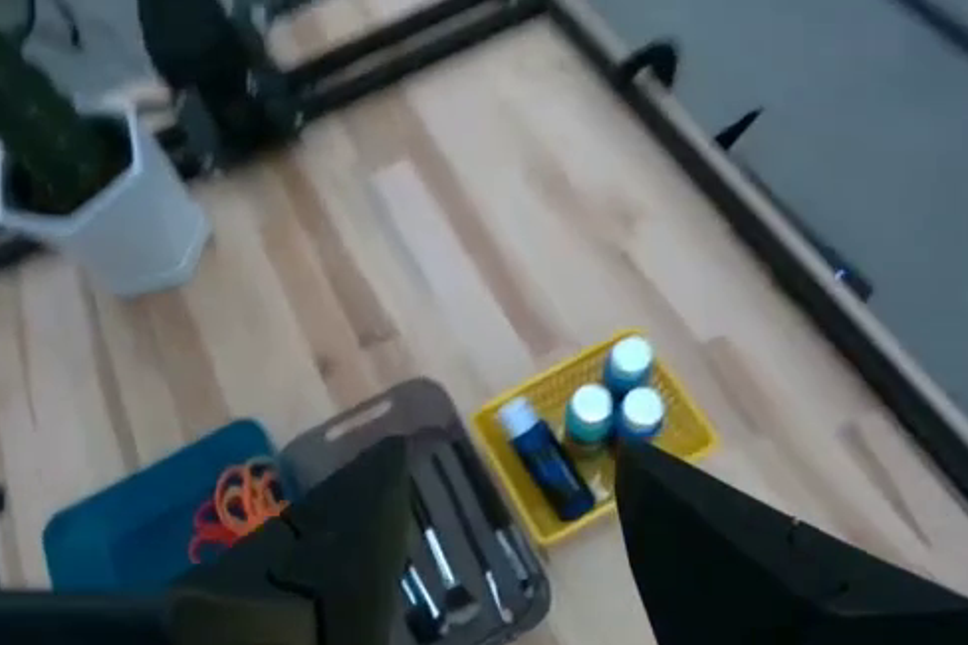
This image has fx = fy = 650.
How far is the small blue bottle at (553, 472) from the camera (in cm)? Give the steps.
Actual size ≈ 10.0 cm
Endpoints: (507, 402), (581, 515)
Size in pixels = √((581 - 507)² + (515 - 402)²) = 135 px
Depth = focal length · actual size / size in pixels = 650 · 10.0 / 135 = 48.1 cm
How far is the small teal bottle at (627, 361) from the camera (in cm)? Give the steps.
Actual size ≈ 3.8 cm
Endpoints: (627, 338), (627, 391)
Size in pixels = 391 - 338 = 53 px
Depth = focal length · actual size / size in pixels = 650 · 3.8 / 53 = 46.6 cm
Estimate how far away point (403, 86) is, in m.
0.731
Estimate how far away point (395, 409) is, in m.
0.524
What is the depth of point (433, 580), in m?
0.498
